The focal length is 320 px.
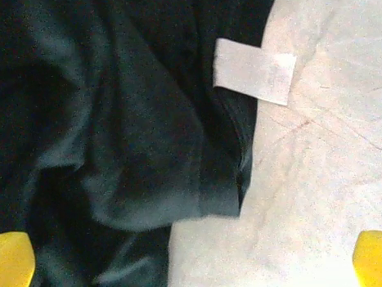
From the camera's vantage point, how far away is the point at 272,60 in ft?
0.622

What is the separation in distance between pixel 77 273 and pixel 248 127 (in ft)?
0.404

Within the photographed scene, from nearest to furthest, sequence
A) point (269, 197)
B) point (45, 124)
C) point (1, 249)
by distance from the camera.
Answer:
1. point (1, 249)
2. point (45, 124)
3. point (269, 197)

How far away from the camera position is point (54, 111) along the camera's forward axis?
15.7 centimetres

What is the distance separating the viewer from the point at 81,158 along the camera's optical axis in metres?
0.164

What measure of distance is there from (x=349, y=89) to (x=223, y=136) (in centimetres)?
8.0

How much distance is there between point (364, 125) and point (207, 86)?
0.312ft

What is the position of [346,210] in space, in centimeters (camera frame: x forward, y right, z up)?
(19.1, 9.2, -3.9)

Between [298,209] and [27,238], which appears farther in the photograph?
[298,209]

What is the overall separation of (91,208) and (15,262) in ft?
0.272

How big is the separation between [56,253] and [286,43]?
173 millimetres

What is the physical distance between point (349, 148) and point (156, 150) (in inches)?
4.46

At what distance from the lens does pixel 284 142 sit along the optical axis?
192 mm

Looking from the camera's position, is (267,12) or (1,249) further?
(267,12)

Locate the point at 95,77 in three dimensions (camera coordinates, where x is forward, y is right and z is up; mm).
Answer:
(160, -48, 34)

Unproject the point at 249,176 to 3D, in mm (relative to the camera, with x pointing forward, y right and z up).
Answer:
(191, 35, -20)

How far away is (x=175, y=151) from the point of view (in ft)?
0.555

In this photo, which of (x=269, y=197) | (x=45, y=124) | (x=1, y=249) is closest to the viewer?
(x=1, y=249)

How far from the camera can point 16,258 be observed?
0.087m

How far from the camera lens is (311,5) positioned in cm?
18.7

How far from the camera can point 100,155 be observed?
165 millimetres

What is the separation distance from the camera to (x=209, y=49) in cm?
18.9

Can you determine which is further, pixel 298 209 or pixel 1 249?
pixel 298 209
